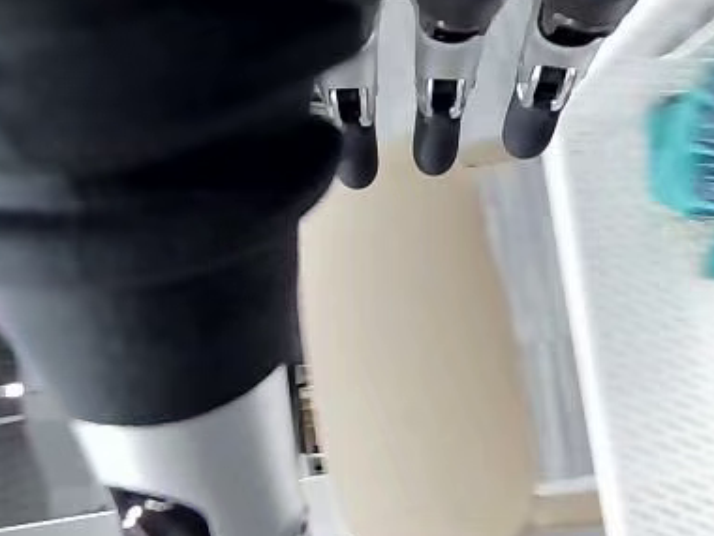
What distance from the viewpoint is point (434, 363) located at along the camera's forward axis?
0.541 m

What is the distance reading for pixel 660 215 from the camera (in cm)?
42.1

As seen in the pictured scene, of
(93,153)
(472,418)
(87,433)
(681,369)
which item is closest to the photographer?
(93,153)

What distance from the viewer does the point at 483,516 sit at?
48.8cm

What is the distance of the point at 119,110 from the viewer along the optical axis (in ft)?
0.160

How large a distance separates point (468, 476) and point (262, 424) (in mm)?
474

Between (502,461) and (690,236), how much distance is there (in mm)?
248

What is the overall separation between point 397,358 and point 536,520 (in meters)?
0.186

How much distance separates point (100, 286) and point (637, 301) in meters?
0.437

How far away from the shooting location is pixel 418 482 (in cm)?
51.7

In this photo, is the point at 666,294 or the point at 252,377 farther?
the point at 666,294

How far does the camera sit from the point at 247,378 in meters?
0.069

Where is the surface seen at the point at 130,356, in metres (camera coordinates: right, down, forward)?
(-0.024, 0.009, 0.062)

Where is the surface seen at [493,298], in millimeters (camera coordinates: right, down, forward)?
(135, 30, 551)

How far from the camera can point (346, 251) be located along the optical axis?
0.587 meters

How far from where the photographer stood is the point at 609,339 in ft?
1.380

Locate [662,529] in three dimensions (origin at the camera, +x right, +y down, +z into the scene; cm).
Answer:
(21.9, 18.7, 39.4)

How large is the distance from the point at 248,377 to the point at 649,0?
30.7 cm

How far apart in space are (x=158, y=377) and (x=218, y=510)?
25mm

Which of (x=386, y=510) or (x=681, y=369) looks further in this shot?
(x=386, y=510)

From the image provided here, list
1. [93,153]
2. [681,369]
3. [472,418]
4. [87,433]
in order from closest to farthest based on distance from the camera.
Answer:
1. [93,153]
2. [87,433]
3. [681,369]
4. [472,418]

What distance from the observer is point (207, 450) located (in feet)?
0.236

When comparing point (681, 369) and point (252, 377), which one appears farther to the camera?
point (681, 369)
